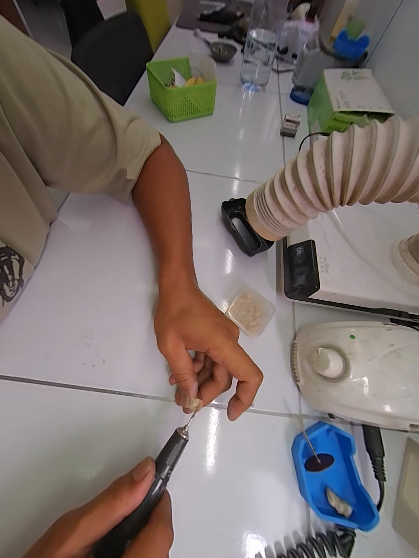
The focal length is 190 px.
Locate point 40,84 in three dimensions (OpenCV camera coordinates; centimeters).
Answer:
(-14.8, -17.1, 17.0)

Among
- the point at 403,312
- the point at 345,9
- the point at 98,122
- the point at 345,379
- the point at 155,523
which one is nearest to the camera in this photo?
the point at 155,523

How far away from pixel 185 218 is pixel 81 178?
0.138m

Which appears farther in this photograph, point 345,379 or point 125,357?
point 125,357

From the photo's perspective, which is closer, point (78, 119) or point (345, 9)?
point (78, 119)

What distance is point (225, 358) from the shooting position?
183 millimetres

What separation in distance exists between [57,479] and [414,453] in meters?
0.384

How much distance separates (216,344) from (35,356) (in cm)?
23.1

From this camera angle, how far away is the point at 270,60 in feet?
1.816

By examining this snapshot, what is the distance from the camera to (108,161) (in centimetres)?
24.7

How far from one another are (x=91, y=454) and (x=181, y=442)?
104 millimetres

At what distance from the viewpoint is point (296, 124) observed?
45.2 centimetres

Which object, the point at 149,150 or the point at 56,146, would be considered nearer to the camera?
the point at 56,146

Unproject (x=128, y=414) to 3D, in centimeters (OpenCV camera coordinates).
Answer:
(-9.2, 15.4, 22.1)

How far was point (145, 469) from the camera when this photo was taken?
166 mm

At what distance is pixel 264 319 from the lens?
10.77 inches

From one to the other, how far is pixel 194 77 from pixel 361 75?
0.404 m

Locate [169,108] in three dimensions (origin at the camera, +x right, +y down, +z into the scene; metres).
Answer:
(-0.092, -0.391, 0.445)

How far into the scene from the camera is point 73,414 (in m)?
0.218

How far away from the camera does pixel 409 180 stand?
13.4cm

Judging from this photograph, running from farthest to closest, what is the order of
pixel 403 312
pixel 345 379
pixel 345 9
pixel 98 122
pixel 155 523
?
pixel 345 9 > pixel 403 312 > pixel 98 122 > pixel 345 379 > pixel 155 523

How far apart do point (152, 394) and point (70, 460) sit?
96mm

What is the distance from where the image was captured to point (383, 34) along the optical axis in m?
0.480
